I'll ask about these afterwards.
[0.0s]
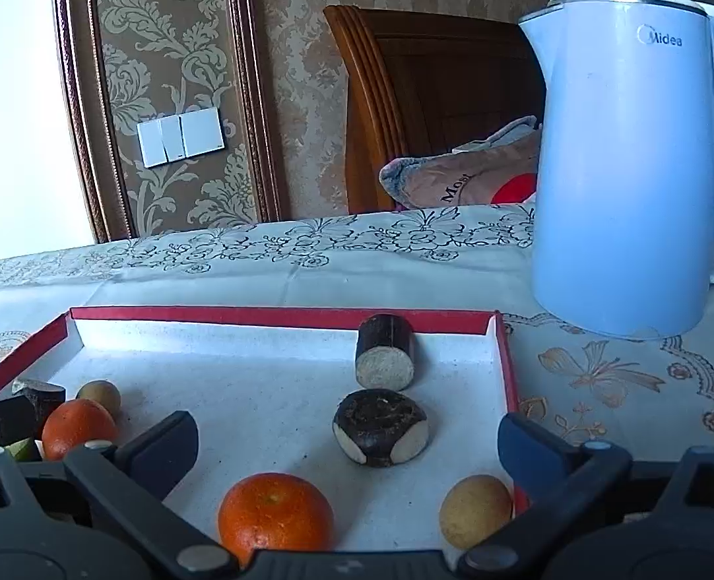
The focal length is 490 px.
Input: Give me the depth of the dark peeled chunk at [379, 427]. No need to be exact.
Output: About 214 mm
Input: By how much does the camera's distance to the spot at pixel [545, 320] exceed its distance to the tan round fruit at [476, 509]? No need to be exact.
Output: About 158 mm
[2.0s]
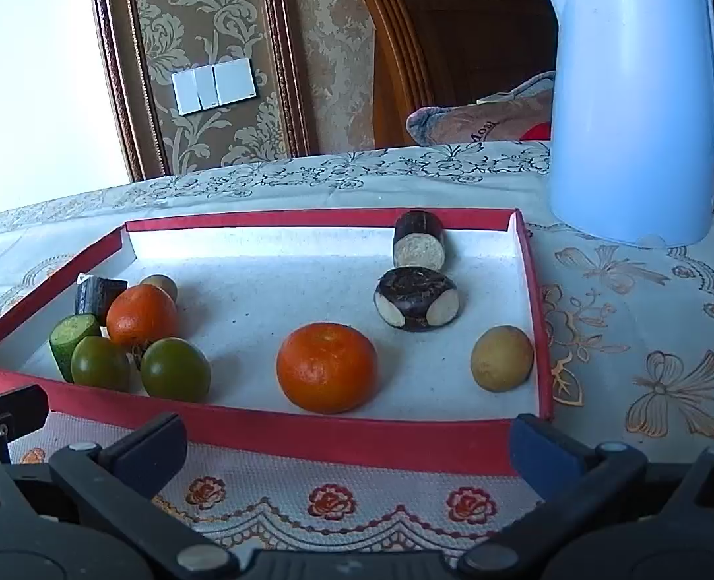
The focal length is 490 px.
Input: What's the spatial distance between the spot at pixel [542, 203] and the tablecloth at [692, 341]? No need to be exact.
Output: About 217 mm
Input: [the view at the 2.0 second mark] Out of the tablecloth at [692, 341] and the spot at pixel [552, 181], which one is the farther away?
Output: The spot at pixel [552, 181]
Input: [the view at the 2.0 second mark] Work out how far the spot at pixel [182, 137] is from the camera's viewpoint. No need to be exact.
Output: About 921 mm
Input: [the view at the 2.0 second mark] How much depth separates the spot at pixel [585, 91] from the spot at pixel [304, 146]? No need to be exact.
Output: About 791 mm
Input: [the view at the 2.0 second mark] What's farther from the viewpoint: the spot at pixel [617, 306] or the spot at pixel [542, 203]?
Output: The spot at pixel [542, 203]
